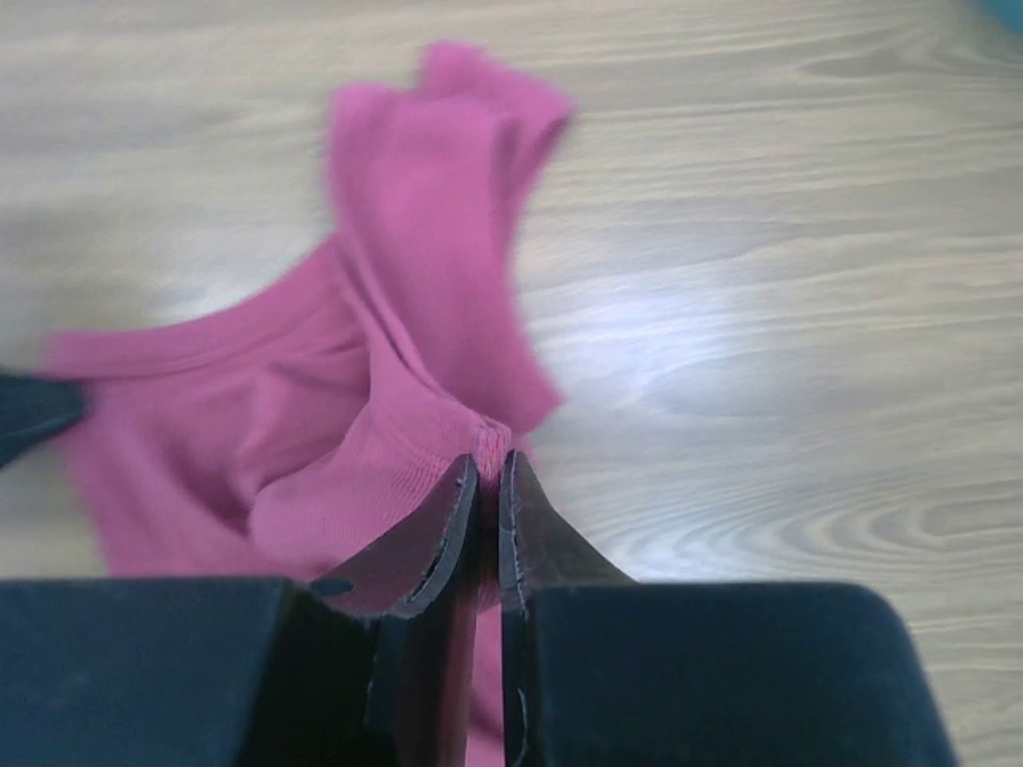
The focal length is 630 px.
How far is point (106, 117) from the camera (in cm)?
28.0
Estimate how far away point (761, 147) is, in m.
0.285
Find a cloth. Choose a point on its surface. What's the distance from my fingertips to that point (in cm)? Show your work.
Where the fingertips would meet: at (492, 469), depth ≈ 14.9 cm
Cloth: at (261, 435), depth ≈ 26.4 cm
Forward = object depth − fingertip depth = 26.4 − 14.9 = 11.5 cm
Right of the fingertips ≈ -10.1 cm
Down from the fingertips ≈ 0.1 cm
Total distance = √(forward² + right² + down²) = √(11.5² + (-10.1)² + 0.1²) = 15.3 cm
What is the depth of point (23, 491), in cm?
27.3
